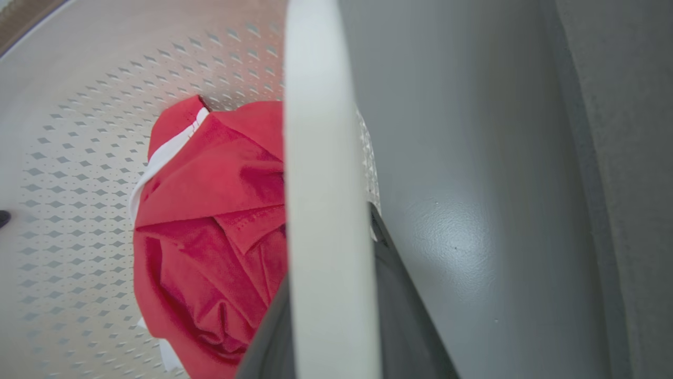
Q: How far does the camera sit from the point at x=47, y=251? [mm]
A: 178 mm
